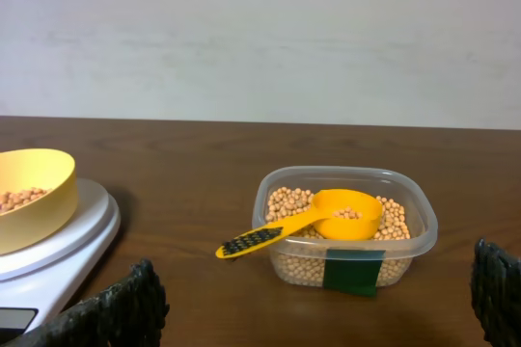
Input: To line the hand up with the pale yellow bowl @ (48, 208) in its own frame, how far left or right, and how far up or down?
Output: Left 22.0 cm and down 6.7 cm.
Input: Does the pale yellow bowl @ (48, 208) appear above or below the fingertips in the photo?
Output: Above.
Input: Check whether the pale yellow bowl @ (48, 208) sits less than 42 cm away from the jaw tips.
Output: Yes.
